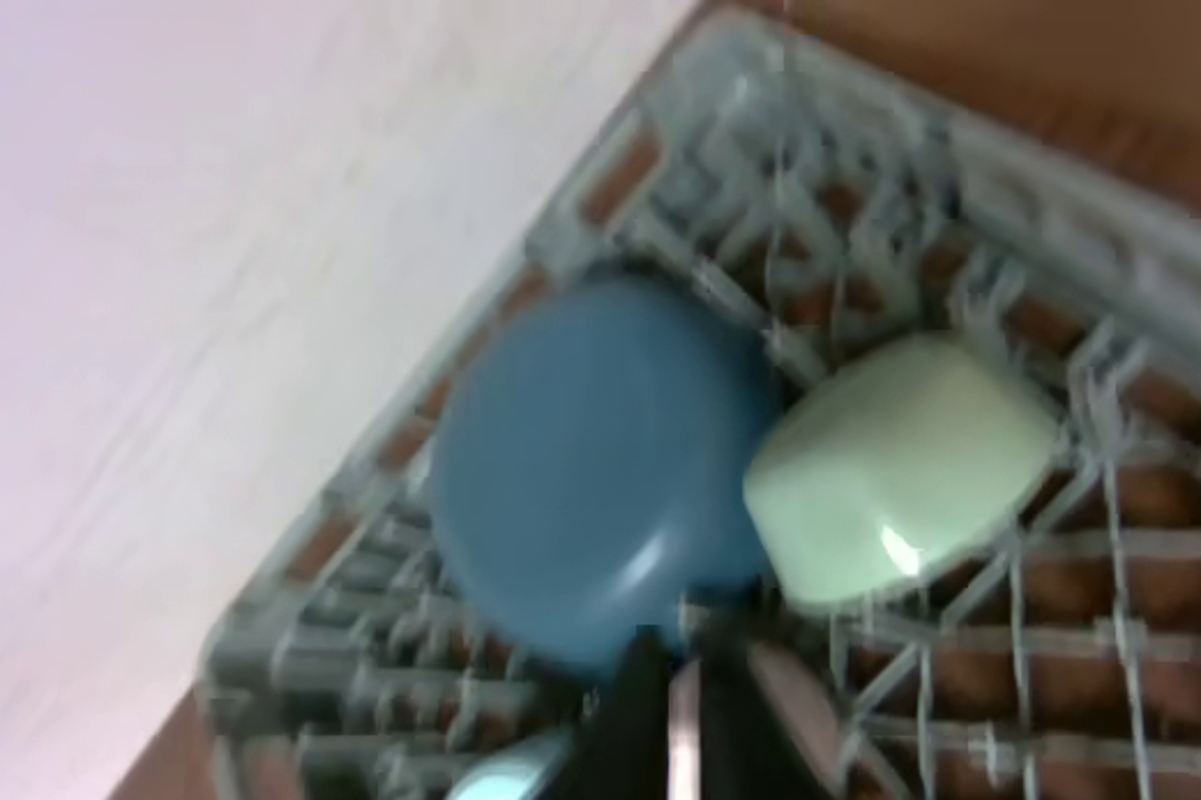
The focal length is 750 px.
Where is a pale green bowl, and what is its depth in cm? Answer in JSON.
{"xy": [904, 469], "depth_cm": 25.6}
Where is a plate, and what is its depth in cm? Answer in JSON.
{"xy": [595, 469], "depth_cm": 32.7}
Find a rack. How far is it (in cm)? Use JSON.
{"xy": [1137, 667], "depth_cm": 28.2}
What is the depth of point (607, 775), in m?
0.061
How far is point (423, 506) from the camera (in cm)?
48.9
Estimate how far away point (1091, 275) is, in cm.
28.7
